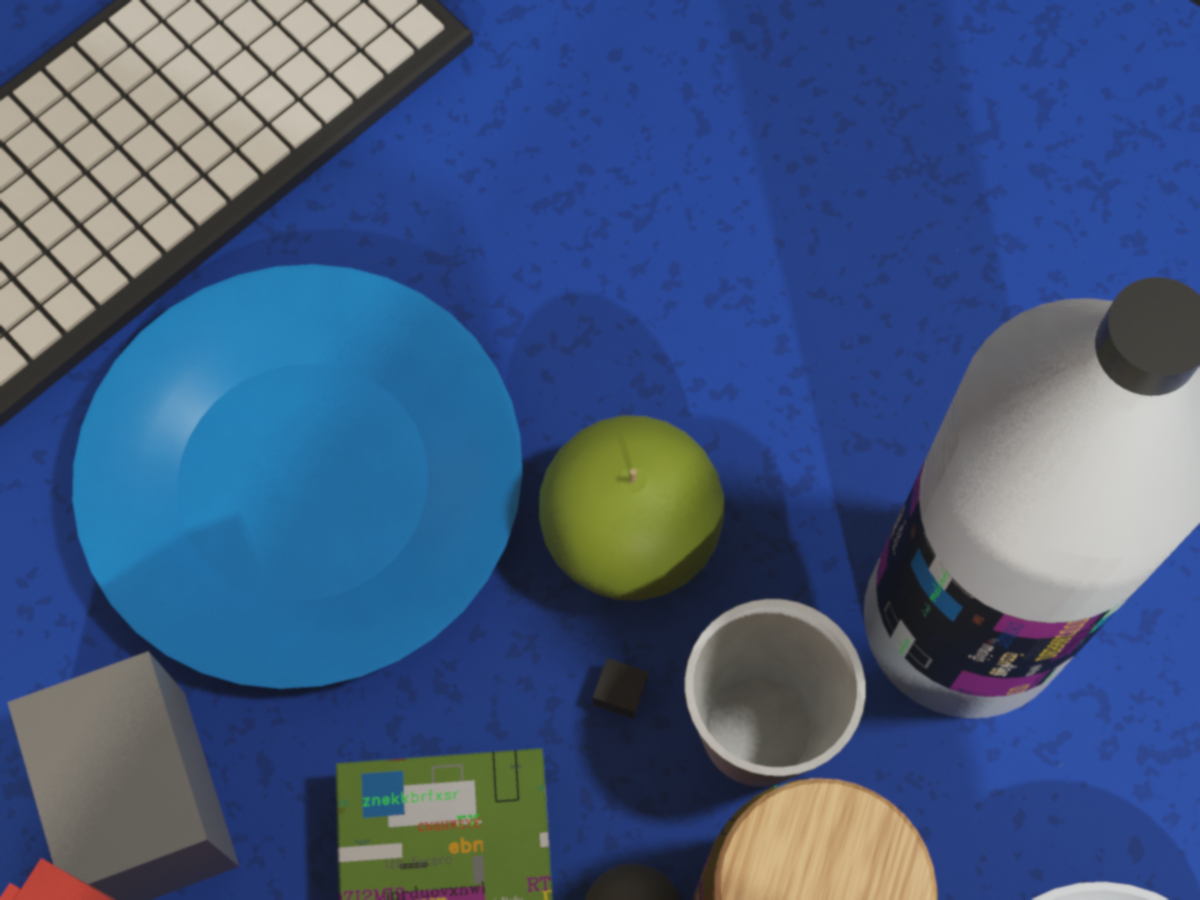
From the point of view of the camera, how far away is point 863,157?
0.919 meters

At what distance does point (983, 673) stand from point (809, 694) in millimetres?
85

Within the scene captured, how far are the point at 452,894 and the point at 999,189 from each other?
0.407 meters

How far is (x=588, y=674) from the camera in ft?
2.740

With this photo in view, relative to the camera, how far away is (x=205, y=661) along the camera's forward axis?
32.19 inches

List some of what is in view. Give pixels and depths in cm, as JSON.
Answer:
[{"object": "block", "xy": [620, 688], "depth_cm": 81.8}]

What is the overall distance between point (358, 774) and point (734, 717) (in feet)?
0.518

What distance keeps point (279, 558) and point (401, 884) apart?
15.5 cm

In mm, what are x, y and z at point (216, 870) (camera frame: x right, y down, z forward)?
(-155, 170, 797)

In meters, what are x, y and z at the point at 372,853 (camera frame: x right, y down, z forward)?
(-0.090, 0.160, 0.783)

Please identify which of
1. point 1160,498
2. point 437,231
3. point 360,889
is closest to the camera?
point 1160,498

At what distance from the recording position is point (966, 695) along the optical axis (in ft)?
2.603

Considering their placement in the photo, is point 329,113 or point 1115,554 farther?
point 329,113

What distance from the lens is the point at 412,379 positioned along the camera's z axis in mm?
872

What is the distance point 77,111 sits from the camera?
908 millimetres

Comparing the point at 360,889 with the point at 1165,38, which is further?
the point at 1165,38

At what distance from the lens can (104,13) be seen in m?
0.929

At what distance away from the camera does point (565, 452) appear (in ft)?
2.656
